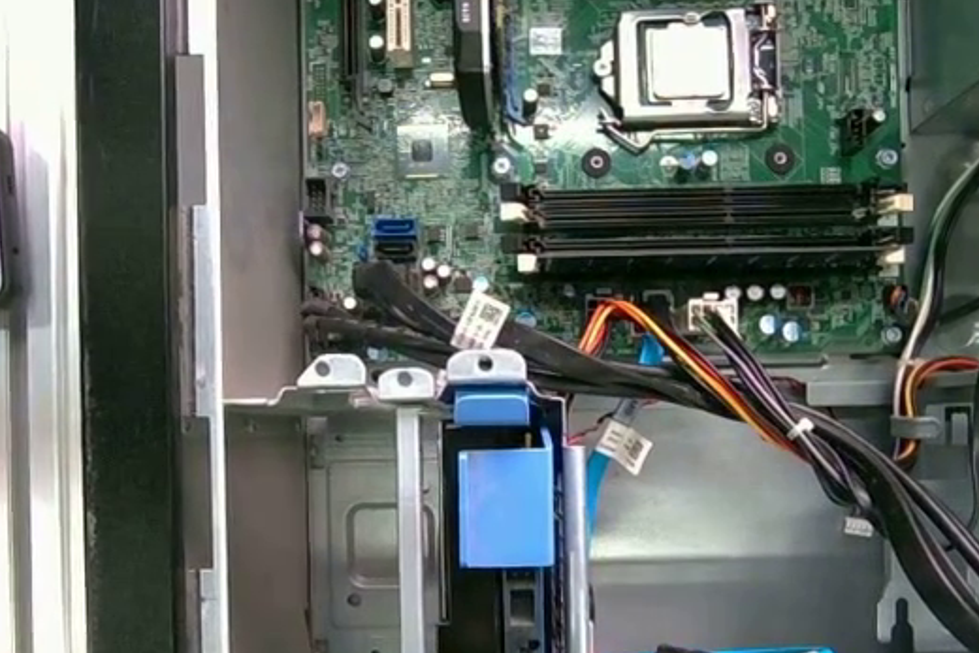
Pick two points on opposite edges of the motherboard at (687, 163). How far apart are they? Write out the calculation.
Physical span ≈ 24.2 cm
Edges: (305, 163), (900, 163)
Apparent span = 900 - 305 = 595 px
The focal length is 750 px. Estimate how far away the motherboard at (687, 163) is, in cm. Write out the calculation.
Depth = focal length · physical span / apparent span = 750 · 24.2 / 595 = 30.5 cm
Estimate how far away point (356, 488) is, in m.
0.322
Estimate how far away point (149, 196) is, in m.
0.149
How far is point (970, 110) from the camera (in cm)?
28.9
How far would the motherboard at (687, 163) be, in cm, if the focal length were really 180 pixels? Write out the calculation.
Depth = focal length · physical span / apparent span = 180 · 24.2 / 595 = 7.3 cm
